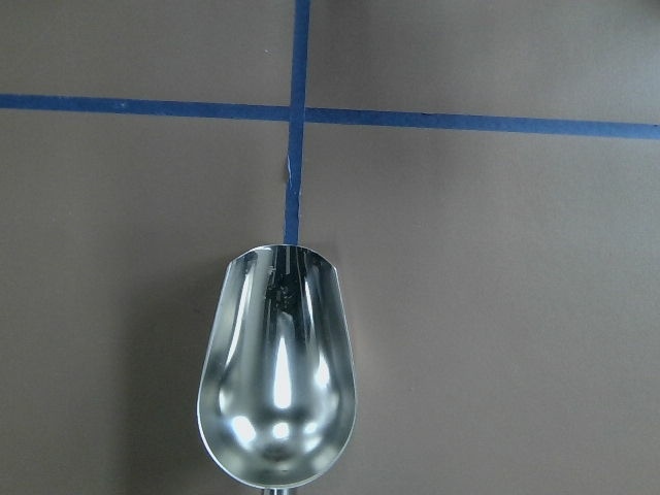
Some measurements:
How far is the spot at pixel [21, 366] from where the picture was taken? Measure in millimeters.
328 millimeters
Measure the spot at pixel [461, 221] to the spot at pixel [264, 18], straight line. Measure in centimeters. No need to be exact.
19 centimeters
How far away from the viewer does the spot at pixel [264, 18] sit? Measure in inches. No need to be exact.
13 inches
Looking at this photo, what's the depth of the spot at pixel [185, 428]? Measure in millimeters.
331 millimeters
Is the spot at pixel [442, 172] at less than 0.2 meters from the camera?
No
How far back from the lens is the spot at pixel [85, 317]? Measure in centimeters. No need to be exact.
33 centimeters
